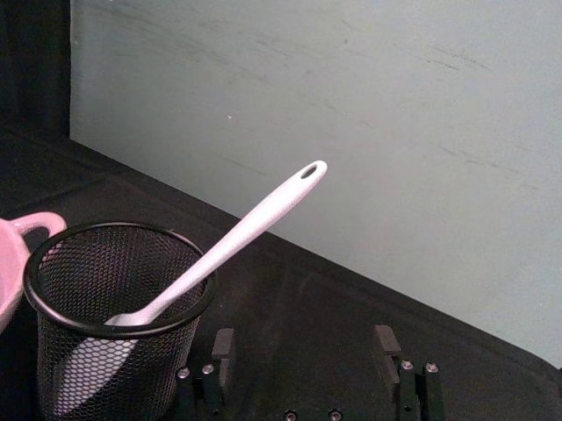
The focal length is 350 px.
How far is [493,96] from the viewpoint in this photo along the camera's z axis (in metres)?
0.567

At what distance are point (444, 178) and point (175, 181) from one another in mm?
585

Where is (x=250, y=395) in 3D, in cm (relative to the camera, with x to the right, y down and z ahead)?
(-2.2, 13.6, 25.4)

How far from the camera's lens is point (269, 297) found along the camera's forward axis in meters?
0.348

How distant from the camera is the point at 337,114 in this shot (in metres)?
0.655

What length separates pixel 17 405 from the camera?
20.2cm

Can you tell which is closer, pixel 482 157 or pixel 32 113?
pixel 482 157

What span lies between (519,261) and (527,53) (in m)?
0.367

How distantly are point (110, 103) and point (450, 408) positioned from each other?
85.3cm

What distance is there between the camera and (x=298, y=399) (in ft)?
0.861

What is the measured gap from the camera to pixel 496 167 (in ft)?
1.979

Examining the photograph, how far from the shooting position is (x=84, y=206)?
0.379 metres

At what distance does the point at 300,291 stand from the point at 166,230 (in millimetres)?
195

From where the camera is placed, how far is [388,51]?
59.1cm

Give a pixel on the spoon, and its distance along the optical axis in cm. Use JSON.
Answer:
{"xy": [250, 230], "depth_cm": 17.1}

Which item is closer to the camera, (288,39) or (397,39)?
(397,39)

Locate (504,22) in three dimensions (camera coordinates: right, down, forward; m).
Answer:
(0.346, -0.292, 0.529)

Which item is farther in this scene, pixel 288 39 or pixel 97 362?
pixel 288 39
